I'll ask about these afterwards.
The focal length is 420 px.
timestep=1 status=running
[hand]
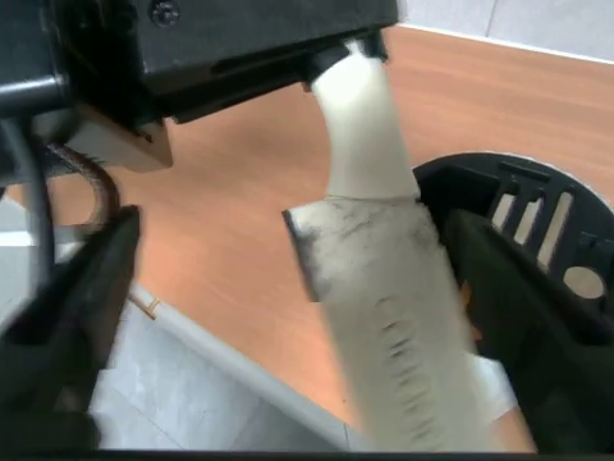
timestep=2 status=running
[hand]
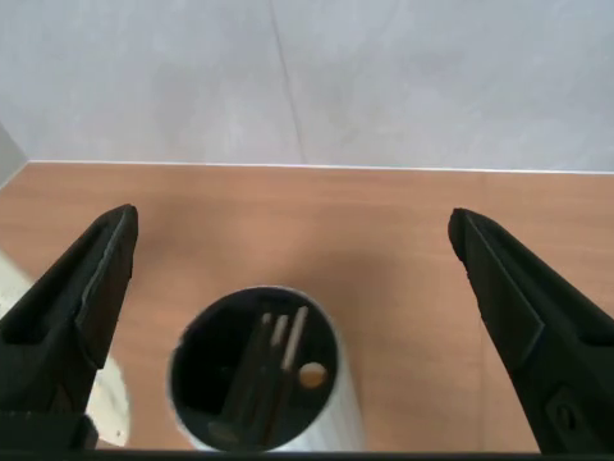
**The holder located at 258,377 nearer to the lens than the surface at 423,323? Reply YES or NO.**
YES

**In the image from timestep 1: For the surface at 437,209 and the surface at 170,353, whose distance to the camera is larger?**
The surface at 170,353 is the more distant one.

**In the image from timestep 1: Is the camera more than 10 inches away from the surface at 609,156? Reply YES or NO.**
YES

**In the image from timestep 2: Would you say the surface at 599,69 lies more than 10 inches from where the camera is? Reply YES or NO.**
YES

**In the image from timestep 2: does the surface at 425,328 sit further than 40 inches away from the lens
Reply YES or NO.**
NO

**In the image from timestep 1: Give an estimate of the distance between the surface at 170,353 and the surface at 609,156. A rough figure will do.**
Roughly 49 inches.

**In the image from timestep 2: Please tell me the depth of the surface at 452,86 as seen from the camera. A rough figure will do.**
Depth: 25 inches.

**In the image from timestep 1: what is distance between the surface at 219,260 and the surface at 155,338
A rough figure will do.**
Best guess: 39 inches.

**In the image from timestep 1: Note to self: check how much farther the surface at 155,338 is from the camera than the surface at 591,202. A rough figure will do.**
Approximately 43 inches.

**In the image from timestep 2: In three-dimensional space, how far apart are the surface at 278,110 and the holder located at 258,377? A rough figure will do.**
About 21 inches, straight-line.

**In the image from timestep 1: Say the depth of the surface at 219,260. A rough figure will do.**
Roughly 21 inches from the viewpoint.

